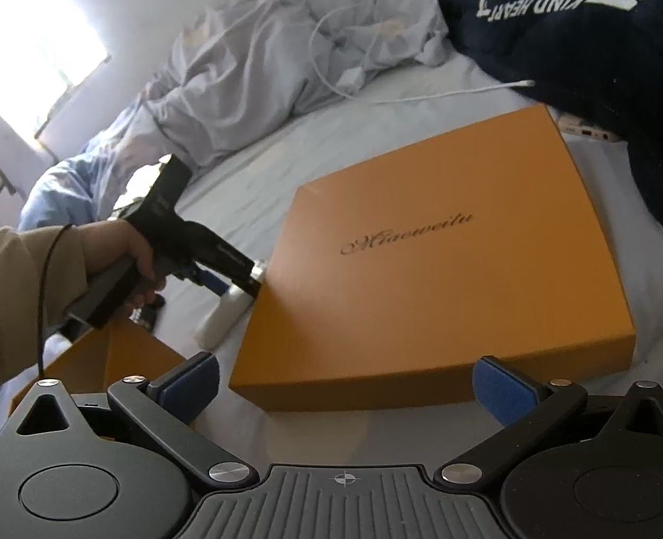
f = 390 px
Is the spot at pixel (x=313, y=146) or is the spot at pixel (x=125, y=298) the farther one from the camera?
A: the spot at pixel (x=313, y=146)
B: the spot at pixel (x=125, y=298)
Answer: A
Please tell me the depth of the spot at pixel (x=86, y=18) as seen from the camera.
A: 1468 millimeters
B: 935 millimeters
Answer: B
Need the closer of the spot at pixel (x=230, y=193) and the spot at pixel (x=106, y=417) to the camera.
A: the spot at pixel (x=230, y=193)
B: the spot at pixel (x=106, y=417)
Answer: B
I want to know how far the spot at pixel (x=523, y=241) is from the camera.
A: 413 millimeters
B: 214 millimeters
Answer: B
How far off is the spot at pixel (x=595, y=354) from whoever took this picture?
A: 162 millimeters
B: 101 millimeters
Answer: A
